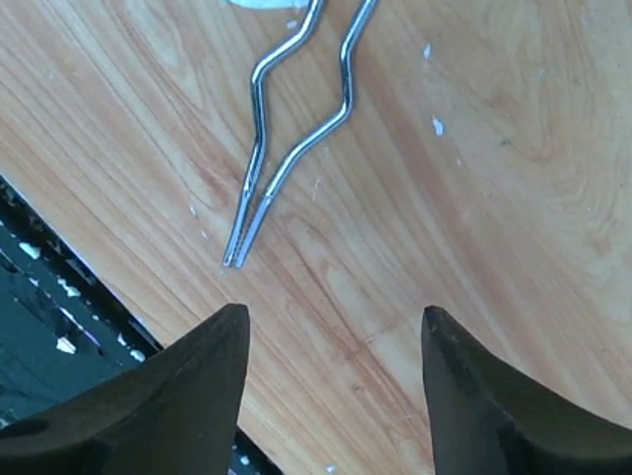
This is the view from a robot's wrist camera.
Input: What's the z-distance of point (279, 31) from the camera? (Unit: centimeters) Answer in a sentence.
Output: Along the camera's viewing axis, point (279, 31) is 19.3 cm out.
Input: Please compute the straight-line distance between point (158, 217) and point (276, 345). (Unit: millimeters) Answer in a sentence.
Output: distance from point (158, 217) to point (276, 345) is roughly 70 mm
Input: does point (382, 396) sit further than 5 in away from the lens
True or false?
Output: true
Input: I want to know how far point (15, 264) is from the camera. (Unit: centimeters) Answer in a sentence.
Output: The z-distance from the camera to point (15, 264) is 22.6 cm.
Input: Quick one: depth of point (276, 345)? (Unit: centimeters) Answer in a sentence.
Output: In this image, the depth of point (276, 345) is roughly 24.4 cm.
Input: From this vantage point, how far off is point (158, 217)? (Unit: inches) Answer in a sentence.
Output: Point (158, 217) appears at a camera distance of 8.6 in.
